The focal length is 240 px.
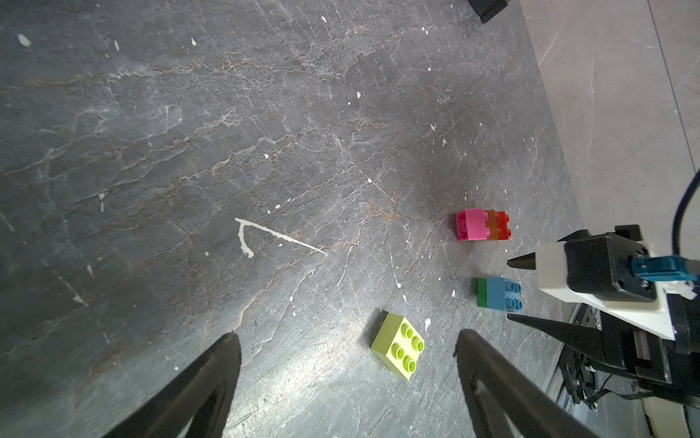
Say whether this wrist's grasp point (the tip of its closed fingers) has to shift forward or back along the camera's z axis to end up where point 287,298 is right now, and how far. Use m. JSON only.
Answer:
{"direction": "forward", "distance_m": 0.070}

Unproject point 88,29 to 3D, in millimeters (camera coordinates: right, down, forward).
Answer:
(-137, -88, 128)

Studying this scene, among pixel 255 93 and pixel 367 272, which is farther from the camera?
pixel 367 272

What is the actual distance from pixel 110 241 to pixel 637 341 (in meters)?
0.344

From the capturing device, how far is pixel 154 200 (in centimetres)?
13.2

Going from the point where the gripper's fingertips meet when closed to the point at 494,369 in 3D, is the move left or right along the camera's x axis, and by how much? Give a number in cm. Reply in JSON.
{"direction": "right", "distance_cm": 4.4}

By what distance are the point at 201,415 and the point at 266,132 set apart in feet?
0.488

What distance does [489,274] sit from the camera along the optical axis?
31.6 centimetres

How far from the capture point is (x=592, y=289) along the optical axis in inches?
5.60

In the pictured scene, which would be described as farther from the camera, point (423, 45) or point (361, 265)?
point (423, 45)

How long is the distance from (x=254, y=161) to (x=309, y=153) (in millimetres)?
43

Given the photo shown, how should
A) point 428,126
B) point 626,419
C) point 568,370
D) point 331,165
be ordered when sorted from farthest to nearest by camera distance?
1. point 626,419
2. point 568,370
3. point 428,126
4. point 331,165

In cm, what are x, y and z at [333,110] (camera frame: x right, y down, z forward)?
(-1.3, -8.1, 21.2)

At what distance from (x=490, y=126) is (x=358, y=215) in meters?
0.308

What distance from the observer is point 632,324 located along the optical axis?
0.178 metres

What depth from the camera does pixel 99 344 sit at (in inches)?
4.45

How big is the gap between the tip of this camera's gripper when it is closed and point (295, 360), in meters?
0.087

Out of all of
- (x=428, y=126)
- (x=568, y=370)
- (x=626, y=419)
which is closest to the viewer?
(x=428, y=126)

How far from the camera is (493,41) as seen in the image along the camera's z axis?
451 mm

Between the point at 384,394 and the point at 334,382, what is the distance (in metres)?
0.050

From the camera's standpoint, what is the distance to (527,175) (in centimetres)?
44.5

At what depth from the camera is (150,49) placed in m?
0.142

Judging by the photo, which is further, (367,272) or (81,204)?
(367,272)

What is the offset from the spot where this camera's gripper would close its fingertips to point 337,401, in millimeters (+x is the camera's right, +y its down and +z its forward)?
(-8, 78, 79)

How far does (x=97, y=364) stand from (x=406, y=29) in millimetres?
372

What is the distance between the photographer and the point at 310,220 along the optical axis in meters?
0.183

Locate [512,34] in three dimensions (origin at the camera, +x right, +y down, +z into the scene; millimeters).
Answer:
(349, -350, 521)
